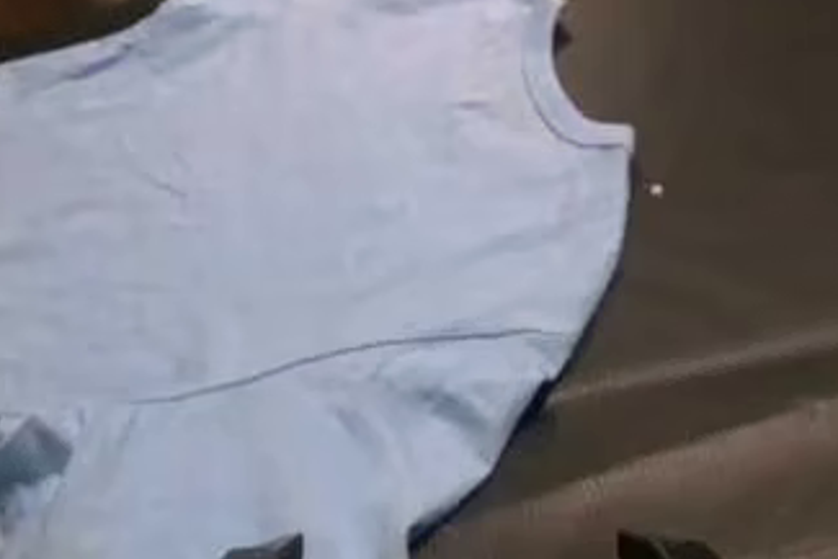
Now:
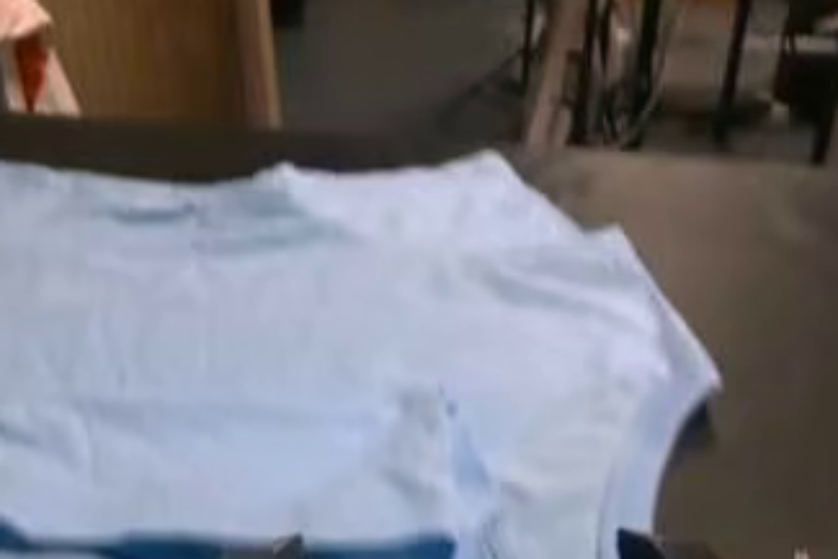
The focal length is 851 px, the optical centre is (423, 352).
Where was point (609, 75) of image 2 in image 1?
out of view
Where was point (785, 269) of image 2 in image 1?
out of view
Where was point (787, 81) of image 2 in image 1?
out of view
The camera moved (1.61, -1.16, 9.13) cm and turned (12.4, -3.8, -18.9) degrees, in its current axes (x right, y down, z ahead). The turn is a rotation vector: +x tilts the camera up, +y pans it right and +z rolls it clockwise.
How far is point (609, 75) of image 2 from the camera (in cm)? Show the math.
Match in image 1: out of view, so can't triangulate
Depth by eye ≈ 227.1 cm
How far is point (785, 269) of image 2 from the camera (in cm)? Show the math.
Match in image 1: out of view, so can't triangulate
Depth by eye ≈ 43.0 cm
